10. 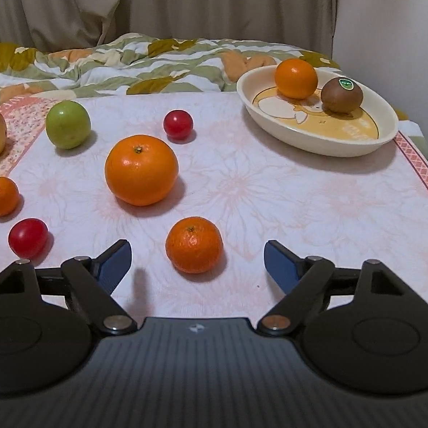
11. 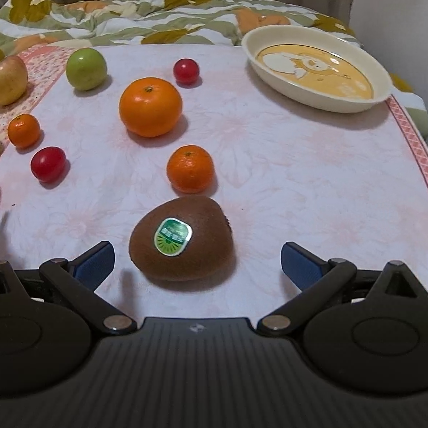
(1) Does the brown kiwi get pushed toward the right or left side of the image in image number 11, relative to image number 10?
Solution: left
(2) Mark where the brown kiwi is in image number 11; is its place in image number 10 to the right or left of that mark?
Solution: right
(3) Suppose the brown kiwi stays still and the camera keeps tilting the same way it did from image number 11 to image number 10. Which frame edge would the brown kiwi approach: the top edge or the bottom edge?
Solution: the top edge
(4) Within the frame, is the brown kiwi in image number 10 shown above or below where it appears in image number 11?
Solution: above
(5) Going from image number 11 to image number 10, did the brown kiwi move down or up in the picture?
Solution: up
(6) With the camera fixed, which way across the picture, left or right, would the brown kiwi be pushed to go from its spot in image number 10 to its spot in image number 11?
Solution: left
